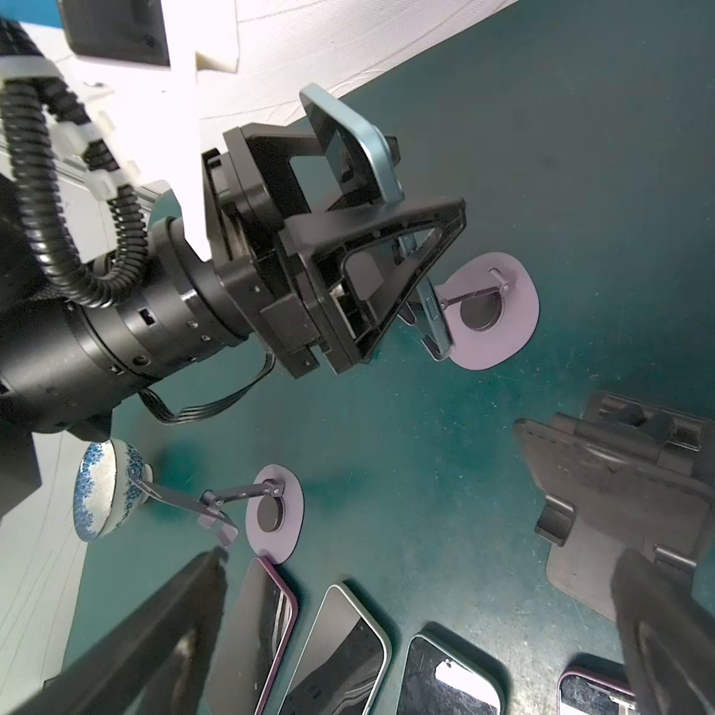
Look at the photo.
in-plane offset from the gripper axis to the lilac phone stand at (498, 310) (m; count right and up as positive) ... 0.063, -0.026
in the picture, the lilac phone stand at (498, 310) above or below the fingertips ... above
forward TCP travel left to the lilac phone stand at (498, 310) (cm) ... 21.5
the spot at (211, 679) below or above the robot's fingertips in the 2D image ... below
